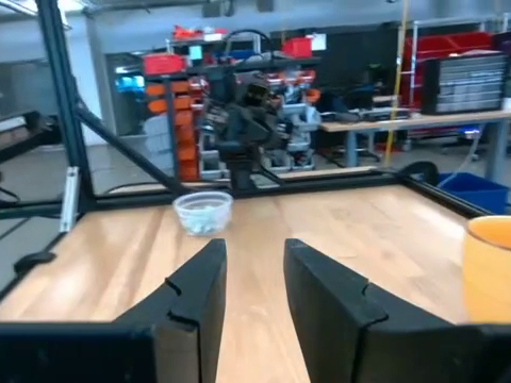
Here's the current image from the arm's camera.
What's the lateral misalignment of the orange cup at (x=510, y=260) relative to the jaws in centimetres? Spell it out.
twenty-three centimetres right
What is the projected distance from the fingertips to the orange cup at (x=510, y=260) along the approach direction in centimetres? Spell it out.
fifteen centimetres
